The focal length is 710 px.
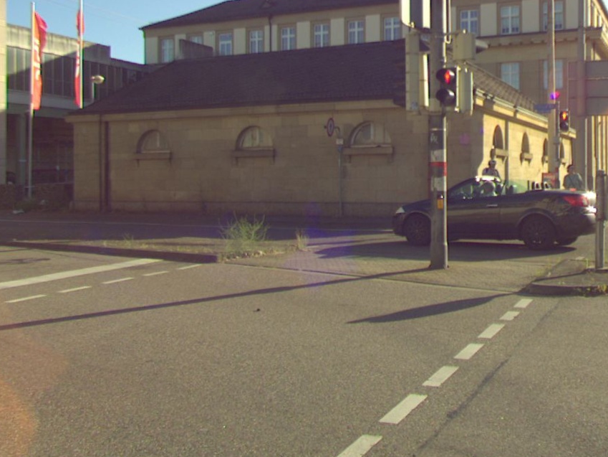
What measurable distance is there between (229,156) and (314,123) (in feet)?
11.1

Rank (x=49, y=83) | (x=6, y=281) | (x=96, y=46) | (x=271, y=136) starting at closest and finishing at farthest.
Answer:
(x=6, y=281), (x=271, y=136), (x=49, y=83), (x=96, y=46)

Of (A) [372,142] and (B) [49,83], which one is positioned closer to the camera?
(A) [372,142]

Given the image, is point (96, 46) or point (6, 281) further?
point (96, 46)

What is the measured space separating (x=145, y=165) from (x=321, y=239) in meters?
12.4

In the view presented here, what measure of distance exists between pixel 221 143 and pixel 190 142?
4.24 feet

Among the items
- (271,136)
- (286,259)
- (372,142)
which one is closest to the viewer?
(286,259)

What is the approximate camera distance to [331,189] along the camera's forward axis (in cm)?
2290

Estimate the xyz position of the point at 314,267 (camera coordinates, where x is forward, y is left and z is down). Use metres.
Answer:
(10.40, -0.17, 0.54)

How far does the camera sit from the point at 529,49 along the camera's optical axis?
44.5 meters

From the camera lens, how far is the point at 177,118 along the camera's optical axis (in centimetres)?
2544

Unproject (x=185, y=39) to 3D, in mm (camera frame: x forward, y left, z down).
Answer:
(58447, 9456, -14867)

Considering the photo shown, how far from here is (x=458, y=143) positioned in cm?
2065

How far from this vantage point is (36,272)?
37.1 feet

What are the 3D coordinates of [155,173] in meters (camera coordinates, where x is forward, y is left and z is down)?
(26.39, 5.25, -1.93)

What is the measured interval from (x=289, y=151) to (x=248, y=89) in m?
3.11

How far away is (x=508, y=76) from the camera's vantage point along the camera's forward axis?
45694 millimetres

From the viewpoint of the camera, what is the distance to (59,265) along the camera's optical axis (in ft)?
40.0

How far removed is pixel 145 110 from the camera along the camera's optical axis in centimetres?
2603

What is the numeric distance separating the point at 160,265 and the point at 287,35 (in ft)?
147

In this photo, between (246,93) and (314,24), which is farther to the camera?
(314,24)

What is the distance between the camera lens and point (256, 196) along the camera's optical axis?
957 inches

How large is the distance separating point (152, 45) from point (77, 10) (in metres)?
28.9
